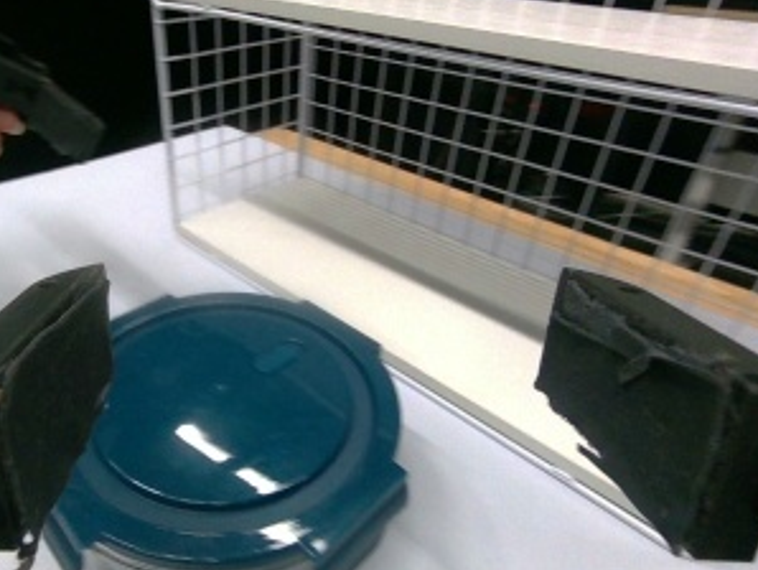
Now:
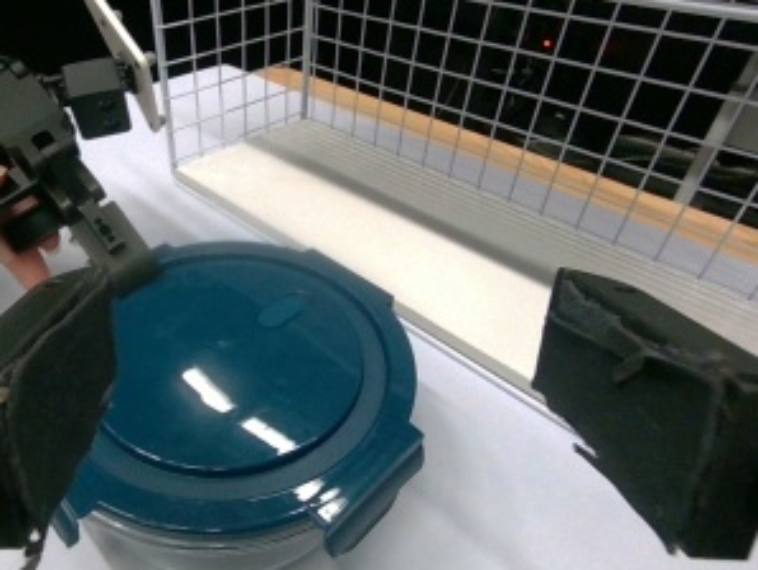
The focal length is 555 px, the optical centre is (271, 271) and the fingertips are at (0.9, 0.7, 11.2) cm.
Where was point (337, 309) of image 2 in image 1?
[327, 356]
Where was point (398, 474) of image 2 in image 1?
[383, 511]
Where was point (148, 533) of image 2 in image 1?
[149, 563]
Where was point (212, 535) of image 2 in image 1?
[209, 566]
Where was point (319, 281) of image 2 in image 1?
[311, 330]
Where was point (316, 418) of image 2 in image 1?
[305, 458]
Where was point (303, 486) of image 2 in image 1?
[293, 521]
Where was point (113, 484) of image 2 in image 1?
[114, 516]
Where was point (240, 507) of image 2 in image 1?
[233, 539]
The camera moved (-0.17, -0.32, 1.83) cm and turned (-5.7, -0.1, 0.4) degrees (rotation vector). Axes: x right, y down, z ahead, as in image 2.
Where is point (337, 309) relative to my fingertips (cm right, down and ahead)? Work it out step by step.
In image 1: (327, 356)
Lens distortion: small
Without the rotation = (327, 356) rotated by (5.7, 0.1, -0.4) degrees = (328, 300)
Parallax in x = 328 - 337 = -9 px, too small to triangulate
Depth ≈ 23.3 cm
Right of the camera = (x - centre x) · depth / focal length = (337 - 271) · 23.3 / 555 = 2.8 cm
Down from the camera = (y - centre y) · depth / focal length = (309 - 271) · 23.3 / 555 = 1.6 cm
From the fingertips = (right, down, depth) - fingertips = (2.8, 1.6, 23.3) - (0.9, 0.7, 11.2) = (1.9, 0.9, 12.1) cm
Would closing now pinch that exact spot? no
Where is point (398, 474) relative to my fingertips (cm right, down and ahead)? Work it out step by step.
In image 1: (383, 511)
Lens distortion: small
Without the rotation = (383, 511) rotated by (5.7, 0.1, -0.4) degrees = (381, 447)
Parallax in y = 447 - 474 = -27 px
Pixels from centre = 447 - 271 = 176 px
Depth = (focal length · move down - pixels from centre · move ahead) / parallax = (555 · (-0.32) - 176 · 1.83) / (-27) = (-177.6 - 322.08) / (-27) = -499.68 / (-27) = 18.5 cm
Right of the camera = (x - centre x) · depth / focal length = (398 - 271) · 18.5 / 555 = 4.2 cm
Down from the camera = (y - centre y) · depth / focal length = (474 - 271) · 18.5 / 555 = 6.8 cm
From the fingertips = (right, down, depth) - fingertips = (4.2, 6.8, 18.5) - (0.9, 0.7, 11.2) = (3.3, 6.1, 7.3) cm
Would closing now pinch that exact spot? no
